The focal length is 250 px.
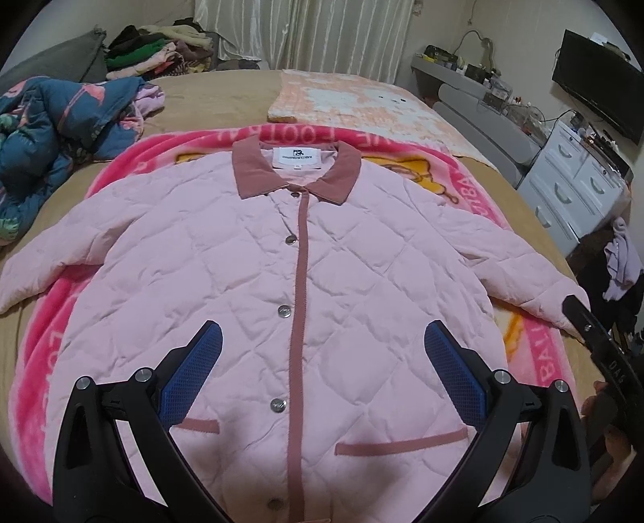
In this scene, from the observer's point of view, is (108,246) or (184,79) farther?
(184,79)

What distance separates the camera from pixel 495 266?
29.7 cm

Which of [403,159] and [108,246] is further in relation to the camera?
[403,159]

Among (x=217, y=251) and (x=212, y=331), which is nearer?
(x=212, y=331)

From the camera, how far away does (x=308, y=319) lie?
24.2cm

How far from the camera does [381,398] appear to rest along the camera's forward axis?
195 millimetres

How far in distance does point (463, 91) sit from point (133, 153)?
6.930ft

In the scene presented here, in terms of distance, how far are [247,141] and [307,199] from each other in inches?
6.92

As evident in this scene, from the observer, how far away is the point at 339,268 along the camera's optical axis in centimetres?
28.9

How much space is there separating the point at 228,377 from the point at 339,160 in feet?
1.20

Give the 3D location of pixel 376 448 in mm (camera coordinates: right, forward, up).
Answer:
(46, 161, -164)

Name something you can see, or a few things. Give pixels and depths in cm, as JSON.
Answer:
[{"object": "blanket", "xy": [461, 182], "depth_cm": 48.9}]

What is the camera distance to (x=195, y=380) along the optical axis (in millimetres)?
79

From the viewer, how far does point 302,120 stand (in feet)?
1.94

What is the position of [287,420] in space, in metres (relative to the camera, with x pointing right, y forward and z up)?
(-0.029, 0.176, -0.139)

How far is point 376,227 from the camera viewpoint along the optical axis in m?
0.34

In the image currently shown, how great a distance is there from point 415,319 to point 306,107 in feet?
2.37

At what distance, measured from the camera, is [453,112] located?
1.50 m
